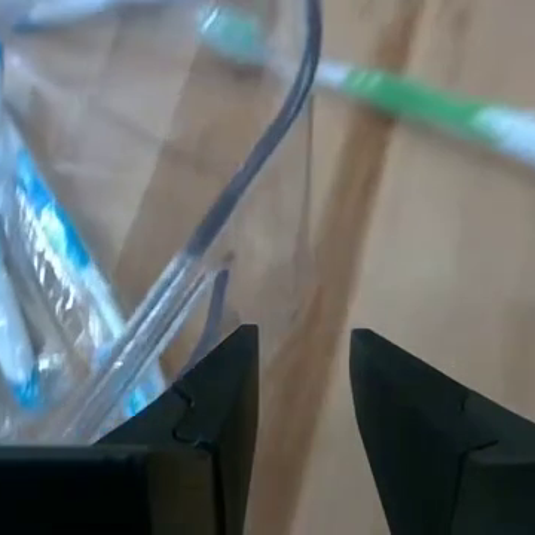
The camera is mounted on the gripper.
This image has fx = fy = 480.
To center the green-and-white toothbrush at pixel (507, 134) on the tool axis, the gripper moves 7.4 cm right and 4.4 cm up.
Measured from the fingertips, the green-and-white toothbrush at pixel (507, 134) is 11.1 cm away.
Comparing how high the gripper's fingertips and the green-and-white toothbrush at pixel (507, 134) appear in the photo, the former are lower.
